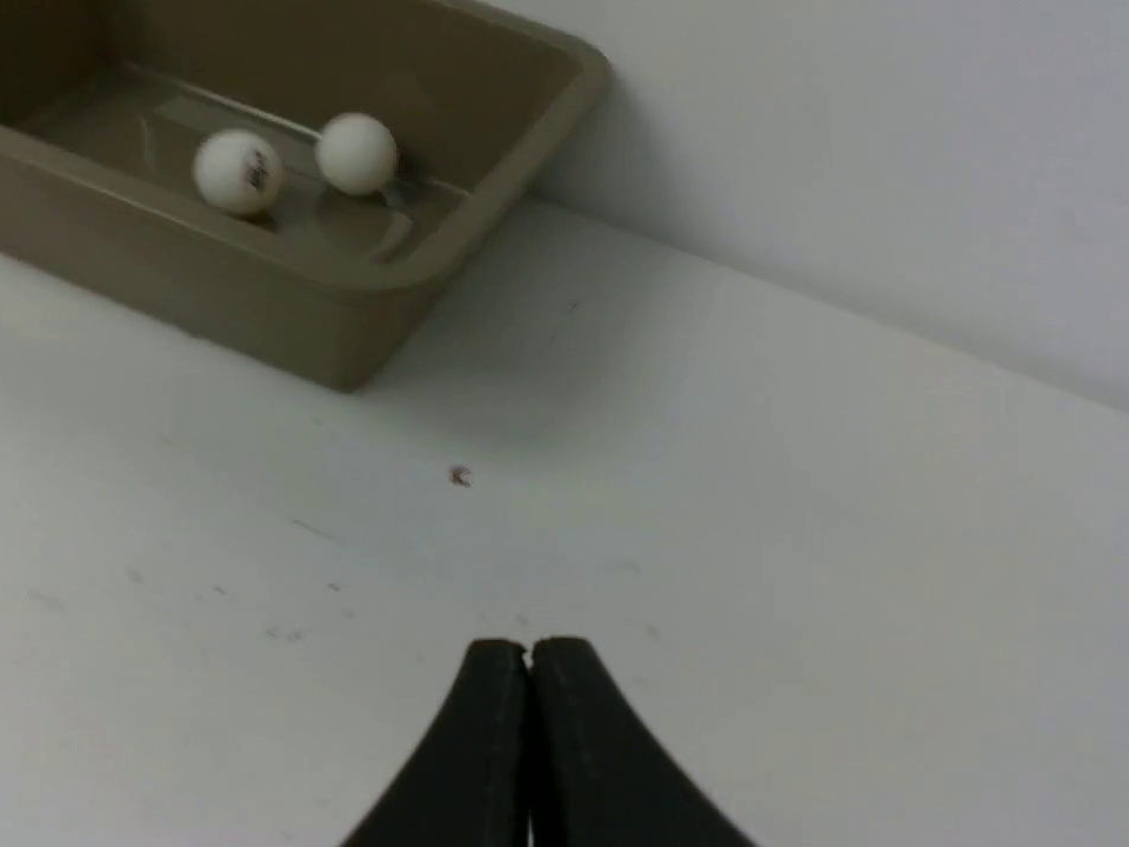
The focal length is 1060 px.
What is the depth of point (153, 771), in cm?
33.7
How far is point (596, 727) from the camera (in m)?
0.09
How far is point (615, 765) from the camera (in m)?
0.09
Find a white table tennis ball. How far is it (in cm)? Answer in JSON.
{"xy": [355, 148], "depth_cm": 52.8}
